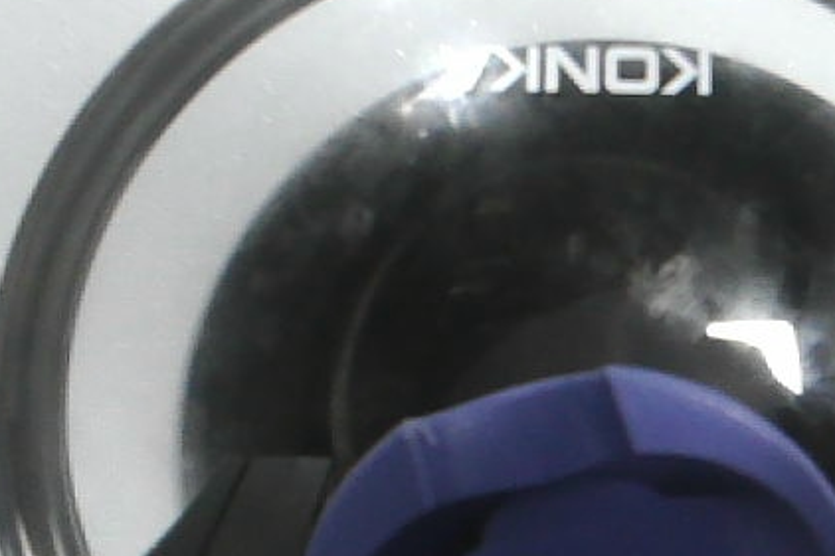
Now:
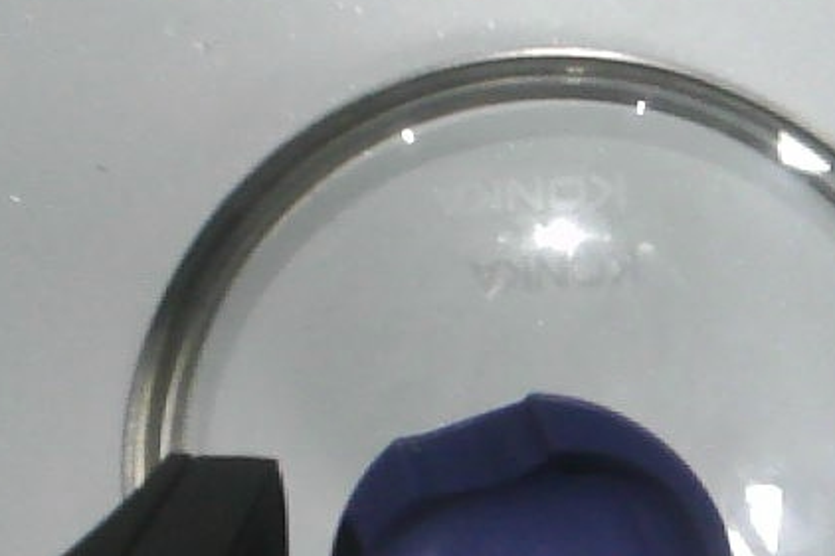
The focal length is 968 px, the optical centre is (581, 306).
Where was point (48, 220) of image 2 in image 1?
out of view
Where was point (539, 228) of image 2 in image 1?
out of view
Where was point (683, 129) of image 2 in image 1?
out of view
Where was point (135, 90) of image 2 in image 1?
out of view
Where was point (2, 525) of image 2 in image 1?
out of view
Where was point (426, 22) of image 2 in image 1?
out of view
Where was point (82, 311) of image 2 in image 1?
out of view
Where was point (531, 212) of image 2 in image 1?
out of view
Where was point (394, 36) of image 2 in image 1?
out of view
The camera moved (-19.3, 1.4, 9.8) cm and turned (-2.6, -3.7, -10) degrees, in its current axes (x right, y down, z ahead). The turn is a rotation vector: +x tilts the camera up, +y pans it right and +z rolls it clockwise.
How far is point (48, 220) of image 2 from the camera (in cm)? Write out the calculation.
Match in image 1: out of view, so can't triangulate
Estimated depth ≈ 20.3 cm
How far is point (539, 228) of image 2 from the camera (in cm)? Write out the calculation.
Match in image 1: out of view, so can't triangulate
Estimated depth ≈ 19.5 cm
